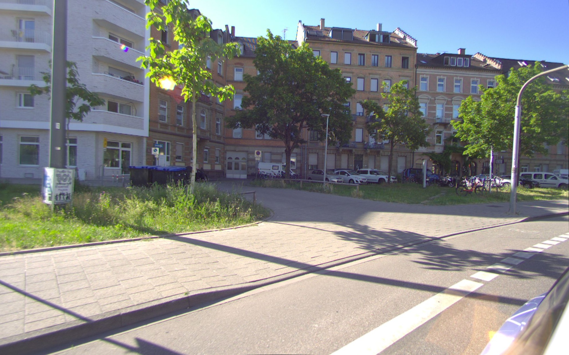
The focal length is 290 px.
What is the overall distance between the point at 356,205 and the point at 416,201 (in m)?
4.00

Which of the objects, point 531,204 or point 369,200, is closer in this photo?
point 369,200

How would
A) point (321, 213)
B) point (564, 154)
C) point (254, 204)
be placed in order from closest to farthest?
point (321, 213)
point (254, 204)
point (564, 154)

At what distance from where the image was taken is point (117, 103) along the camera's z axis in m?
25.7

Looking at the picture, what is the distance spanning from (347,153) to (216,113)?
18.3 meters

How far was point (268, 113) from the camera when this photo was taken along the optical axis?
1960cm

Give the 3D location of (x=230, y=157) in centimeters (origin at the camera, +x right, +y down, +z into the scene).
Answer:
(-671, -220, 3940)

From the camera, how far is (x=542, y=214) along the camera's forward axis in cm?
1163

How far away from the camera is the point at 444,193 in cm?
1964

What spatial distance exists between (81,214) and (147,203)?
151 cm

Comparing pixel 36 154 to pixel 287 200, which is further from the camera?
pixel 36 154

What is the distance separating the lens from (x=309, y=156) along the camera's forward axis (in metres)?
40.2

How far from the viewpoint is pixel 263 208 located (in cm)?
1046

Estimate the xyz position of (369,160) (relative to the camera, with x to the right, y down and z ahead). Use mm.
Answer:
(12450, -1803, 41074)

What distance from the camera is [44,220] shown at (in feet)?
22.7

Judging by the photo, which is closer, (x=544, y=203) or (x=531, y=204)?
(x=531, y=204)

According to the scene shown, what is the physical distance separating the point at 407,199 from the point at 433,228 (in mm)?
6625

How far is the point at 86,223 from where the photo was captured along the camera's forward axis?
671 cm

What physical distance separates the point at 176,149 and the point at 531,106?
34.3m

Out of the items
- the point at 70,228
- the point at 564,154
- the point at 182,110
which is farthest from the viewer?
the point at 564,154

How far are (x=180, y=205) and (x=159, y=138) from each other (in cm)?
2268

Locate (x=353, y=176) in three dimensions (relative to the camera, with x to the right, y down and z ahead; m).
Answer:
(6.81, 0.23, 27.55)

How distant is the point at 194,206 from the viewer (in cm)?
835
